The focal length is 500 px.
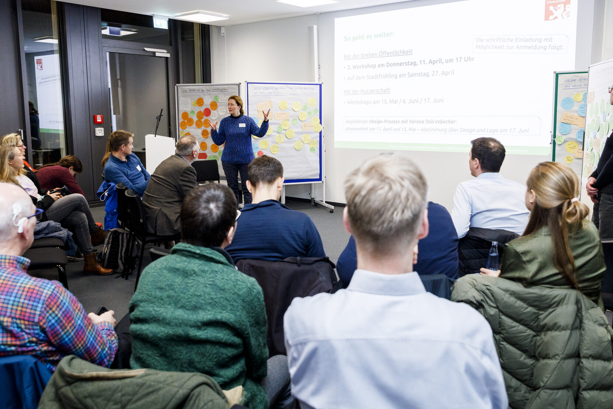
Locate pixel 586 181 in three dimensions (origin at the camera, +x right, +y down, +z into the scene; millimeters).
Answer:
(2260, -188, 4042)

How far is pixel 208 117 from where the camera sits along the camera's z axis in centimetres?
728

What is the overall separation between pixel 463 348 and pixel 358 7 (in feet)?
21.2

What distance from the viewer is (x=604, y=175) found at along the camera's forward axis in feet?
11.4

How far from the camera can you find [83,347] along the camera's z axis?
134 centimetres

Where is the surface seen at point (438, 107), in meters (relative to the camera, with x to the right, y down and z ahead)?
(1.59, -1.17, 6.04)

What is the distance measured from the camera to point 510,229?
8.44 feet

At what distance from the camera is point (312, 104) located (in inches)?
273

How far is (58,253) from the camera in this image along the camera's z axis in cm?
312

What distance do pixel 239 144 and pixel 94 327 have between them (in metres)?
4.93

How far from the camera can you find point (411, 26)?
6.14 m

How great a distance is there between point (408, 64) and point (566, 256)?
16.3 ft

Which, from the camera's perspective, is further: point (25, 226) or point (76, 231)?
point (76, 231)

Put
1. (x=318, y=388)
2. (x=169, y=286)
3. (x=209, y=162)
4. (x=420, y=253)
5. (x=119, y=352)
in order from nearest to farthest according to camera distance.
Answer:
(x=318, y=388), (x=169, y=286), (x=119, y=352), (x=420, y=253), (x=209, y=162)

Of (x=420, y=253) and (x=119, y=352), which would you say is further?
(x=420, y=253)

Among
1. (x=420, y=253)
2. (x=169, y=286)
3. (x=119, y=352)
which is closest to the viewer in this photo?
(x=169, y=286)

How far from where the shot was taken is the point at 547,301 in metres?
1.47

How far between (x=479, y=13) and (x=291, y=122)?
2.70 metres

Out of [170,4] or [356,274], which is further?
[170,4]

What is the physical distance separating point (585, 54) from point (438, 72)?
154 centimetres

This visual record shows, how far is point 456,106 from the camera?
233 inches

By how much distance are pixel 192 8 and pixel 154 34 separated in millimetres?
1302

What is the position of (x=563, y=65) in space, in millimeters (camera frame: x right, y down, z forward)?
(2661, -1434, 5173)
